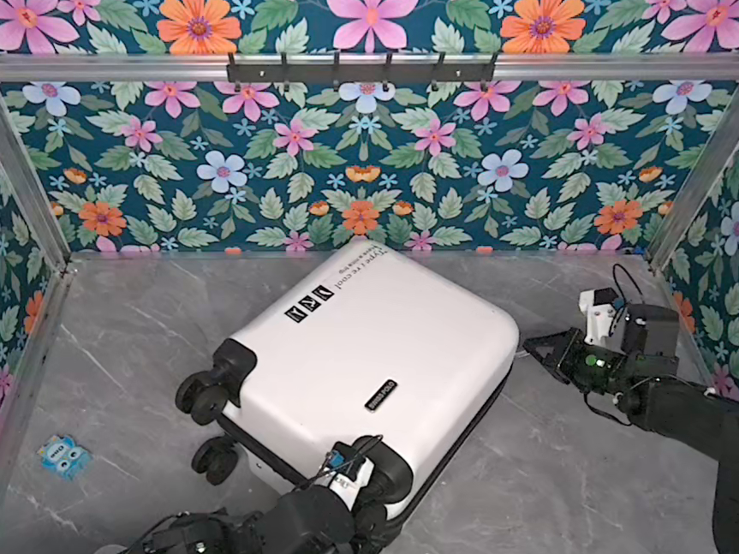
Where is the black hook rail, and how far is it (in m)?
(270, 68), 0.929 m
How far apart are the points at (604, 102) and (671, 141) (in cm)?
16.0
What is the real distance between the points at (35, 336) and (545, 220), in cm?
98.5
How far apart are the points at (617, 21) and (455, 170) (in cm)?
33.0
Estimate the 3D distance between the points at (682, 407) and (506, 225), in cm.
61.6
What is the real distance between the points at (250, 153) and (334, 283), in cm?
33.9
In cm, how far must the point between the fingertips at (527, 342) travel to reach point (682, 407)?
31.8
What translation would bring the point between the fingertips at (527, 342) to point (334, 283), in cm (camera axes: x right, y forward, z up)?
-29.7, -7.3, 8.7
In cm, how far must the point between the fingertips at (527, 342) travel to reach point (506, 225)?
33.1
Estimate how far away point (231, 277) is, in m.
1.19
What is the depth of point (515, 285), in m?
1.19
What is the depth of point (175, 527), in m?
0.55
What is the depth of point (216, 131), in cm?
105.3
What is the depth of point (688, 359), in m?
1.13
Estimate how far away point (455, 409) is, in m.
0.79
